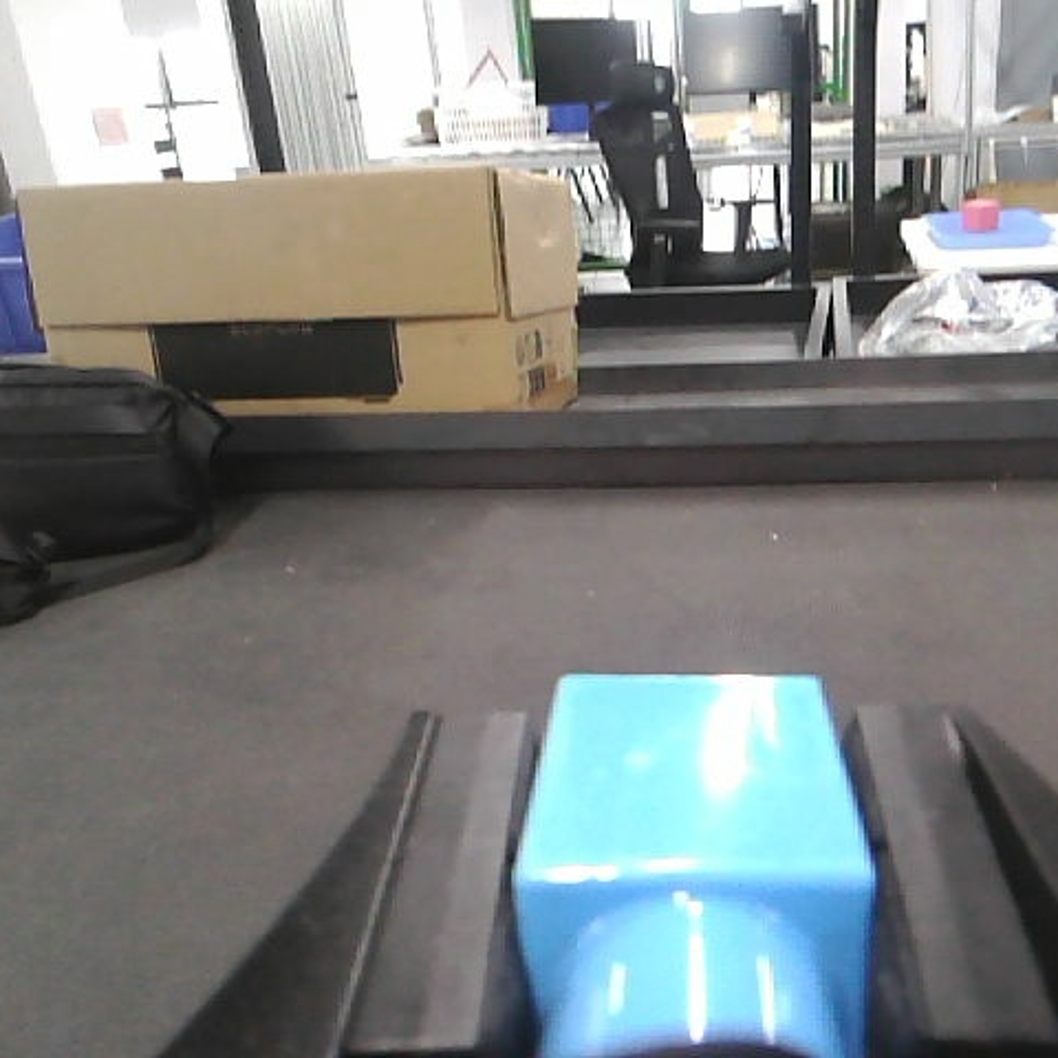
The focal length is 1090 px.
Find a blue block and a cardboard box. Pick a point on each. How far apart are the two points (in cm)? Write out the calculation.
Blue block: at (697, 880), depth ≈ 8.5 cm
Cardboard box: at (393, 287), depth ≈ 98.8 cm
Difference in the image plane ≈ 34.1 cm
Depth difference = 98.8 − 8.5 = 90.3 cm
Distance = √(difference in the image plane² + depth difference²) = √(34.1² + 90.3²) = 96.5 cm
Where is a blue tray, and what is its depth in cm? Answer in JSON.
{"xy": [1021, 225], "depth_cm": 222.5}
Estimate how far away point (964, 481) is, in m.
0.959
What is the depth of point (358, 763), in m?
0.642
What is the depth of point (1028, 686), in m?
0.665
